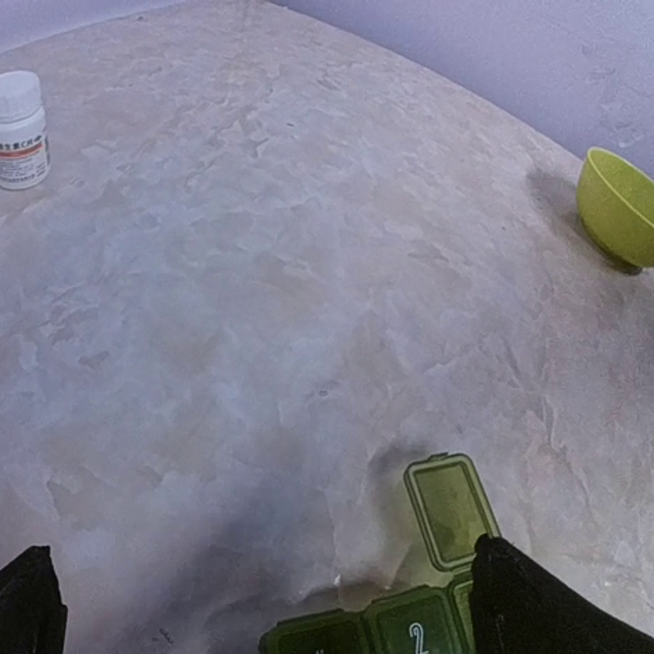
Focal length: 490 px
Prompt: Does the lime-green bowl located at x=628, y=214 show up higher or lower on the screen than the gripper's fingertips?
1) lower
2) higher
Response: 2) higher

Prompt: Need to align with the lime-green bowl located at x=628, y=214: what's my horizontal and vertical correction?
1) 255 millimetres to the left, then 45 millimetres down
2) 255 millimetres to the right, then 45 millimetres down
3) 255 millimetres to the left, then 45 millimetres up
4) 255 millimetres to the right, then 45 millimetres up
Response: 4) 255 millimetres to the right, then 45 millimetres up

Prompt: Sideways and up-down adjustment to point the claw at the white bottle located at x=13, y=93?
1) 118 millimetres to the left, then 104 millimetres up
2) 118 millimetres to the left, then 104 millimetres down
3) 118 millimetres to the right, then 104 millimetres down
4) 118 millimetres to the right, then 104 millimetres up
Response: 1) 118 millimetres to the left, then 104 millimetres up

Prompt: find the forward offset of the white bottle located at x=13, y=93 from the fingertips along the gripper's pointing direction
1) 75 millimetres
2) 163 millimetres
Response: 2) 163 millimetres

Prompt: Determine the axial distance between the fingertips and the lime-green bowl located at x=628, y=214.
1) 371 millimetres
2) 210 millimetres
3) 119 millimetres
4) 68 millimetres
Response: 2) 210 millimetres

